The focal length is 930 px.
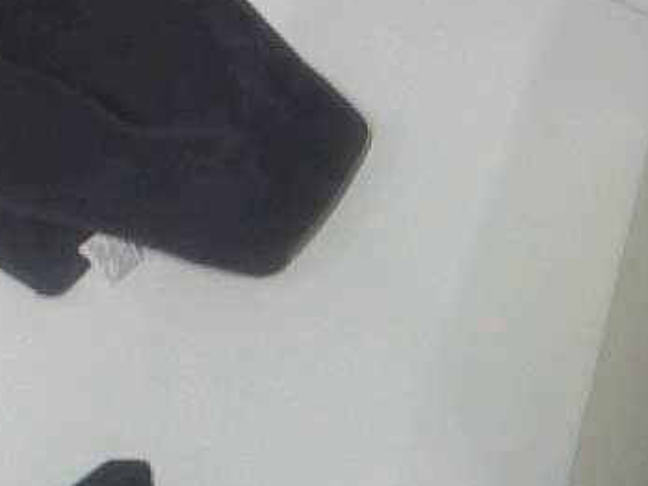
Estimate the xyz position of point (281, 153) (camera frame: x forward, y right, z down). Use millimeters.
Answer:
(534, -24, -51)

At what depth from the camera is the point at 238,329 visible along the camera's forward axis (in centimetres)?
50.4

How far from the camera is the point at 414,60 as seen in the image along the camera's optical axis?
57.3 centimetres

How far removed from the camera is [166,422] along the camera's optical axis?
19.05 inches

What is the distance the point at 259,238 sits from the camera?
0.52 m

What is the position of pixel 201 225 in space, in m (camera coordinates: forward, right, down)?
(0.513, -0.066, -0.009)

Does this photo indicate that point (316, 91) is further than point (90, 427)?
Yes

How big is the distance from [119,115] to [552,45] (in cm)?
26.8

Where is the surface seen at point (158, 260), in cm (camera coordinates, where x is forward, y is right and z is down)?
(51.4, -8.8, 1.0)

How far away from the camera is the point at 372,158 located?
547 mm

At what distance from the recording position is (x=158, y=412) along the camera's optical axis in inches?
19.11

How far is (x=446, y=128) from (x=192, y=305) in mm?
184

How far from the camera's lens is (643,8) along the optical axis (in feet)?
1.97

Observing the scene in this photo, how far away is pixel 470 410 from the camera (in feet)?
1.64

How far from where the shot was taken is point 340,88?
0.56 meters

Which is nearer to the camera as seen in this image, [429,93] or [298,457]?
[298,457]

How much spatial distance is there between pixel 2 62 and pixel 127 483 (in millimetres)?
473

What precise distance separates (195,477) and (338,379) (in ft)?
0.29

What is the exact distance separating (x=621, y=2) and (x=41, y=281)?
0.40m

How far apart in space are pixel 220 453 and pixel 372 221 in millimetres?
154

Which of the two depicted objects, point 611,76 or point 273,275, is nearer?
point 273,275
